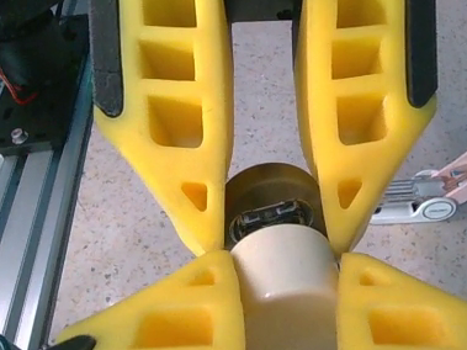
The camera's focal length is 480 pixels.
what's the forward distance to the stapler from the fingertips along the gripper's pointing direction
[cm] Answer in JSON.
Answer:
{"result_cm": 20.5}
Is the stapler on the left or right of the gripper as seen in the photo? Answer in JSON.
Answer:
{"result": "right"}
